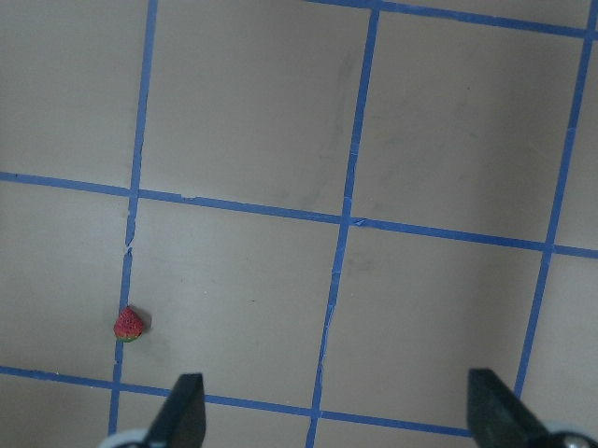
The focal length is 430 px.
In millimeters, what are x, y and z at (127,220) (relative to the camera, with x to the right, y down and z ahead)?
(-199, -6, 501)

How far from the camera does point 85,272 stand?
0.508 meters

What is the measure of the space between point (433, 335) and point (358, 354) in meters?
0.091

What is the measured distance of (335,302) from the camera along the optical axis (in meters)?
0.511

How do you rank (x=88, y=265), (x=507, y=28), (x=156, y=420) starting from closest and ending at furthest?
(x=156, y=420)
(x=507, y=28)
(x=88, y=265)

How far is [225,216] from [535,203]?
355mm

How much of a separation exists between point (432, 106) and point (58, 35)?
1.382 ft

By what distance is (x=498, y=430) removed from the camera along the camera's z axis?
0.123 m

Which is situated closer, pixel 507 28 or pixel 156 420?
pixel 156 420

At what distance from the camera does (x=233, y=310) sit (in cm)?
51.3

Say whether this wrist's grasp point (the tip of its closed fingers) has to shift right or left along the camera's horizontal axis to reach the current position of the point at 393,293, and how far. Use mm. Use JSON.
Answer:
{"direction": "right", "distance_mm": 97}

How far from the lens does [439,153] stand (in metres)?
0.488

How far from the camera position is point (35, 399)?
0.528 meters

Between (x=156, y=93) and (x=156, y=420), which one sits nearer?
(x=156, y=420)

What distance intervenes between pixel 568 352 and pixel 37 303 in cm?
63.4

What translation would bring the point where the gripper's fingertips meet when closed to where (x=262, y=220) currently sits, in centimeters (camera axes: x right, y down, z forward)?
(-5.6, -6.3, 33.9)

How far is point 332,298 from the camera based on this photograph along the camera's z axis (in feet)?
1.673

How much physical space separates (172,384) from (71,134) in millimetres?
315

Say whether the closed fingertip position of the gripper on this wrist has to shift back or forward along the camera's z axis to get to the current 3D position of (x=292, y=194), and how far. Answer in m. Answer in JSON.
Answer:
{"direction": "forward", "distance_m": 0.336}

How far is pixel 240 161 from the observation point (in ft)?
1.614

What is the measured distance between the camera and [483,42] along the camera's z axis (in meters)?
0.473

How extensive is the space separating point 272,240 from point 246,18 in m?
0.247

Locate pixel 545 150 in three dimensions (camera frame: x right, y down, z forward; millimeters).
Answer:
(275, -84, 486)

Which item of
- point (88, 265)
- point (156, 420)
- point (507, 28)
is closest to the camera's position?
point (156, 420)

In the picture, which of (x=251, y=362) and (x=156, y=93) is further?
(x=251, y=362)

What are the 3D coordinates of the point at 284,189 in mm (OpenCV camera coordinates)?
(-18, -41, 495)

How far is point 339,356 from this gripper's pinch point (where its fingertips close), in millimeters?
373
